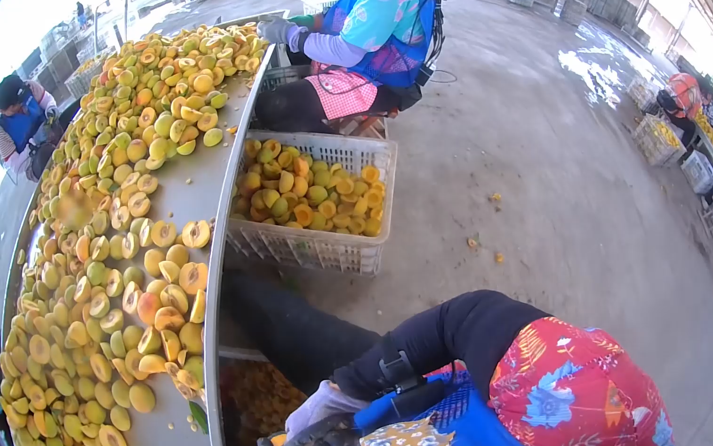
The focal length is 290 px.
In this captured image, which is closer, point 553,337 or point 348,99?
point 553,337

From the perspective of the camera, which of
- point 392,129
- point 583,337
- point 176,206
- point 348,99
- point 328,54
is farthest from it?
point 392,129

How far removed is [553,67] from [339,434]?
113.82 inches

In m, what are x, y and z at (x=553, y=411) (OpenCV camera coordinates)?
(0.109, 0.108, 0.109)

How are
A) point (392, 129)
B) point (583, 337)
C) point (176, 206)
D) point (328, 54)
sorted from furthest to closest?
point (392, 129), point (328, 54), point (176, 206), point (583, 337)

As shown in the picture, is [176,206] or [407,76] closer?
[176,206]

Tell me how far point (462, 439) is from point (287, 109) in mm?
902

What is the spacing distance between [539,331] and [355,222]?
0.760m

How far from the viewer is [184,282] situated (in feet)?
1.542

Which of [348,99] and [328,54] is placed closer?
[328,54]

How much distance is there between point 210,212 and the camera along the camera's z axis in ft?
1.933

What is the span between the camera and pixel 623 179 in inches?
46.17

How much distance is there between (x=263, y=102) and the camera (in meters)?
0.826

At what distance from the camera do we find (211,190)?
61.6cm

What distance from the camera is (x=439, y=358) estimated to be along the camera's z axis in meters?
0.310

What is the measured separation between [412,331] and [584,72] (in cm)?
326.8

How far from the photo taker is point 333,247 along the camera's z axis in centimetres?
77.4

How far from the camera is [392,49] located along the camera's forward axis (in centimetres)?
73.6

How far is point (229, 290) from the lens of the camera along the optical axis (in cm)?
89.9

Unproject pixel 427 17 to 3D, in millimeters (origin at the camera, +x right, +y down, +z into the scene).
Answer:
(199, -622, 689)

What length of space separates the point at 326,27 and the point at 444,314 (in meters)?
0.923

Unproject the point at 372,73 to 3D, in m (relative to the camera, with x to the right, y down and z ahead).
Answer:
(0.041, -0.461, 0.802)

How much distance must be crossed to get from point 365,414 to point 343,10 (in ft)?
3.294
